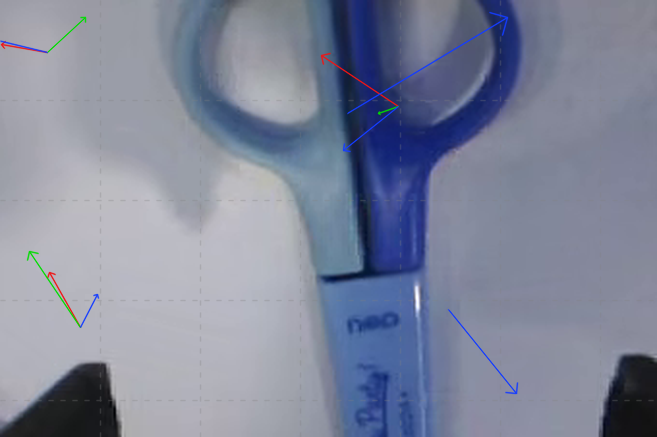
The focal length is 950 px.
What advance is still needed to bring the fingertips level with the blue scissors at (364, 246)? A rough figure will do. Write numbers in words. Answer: Four centimetres
